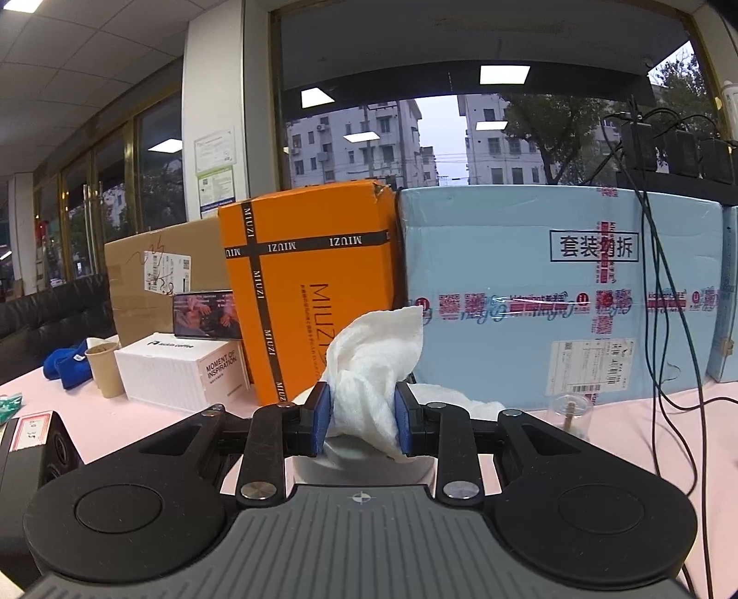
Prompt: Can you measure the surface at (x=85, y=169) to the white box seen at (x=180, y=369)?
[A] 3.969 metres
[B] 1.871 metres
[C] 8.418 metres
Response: A

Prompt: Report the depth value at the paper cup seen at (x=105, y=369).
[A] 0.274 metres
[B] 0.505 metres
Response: B

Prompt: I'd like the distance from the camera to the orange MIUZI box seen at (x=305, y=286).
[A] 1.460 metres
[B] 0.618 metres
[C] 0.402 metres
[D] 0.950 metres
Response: C

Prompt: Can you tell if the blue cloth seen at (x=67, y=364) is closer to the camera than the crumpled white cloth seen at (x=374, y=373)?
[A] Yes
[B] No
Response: B

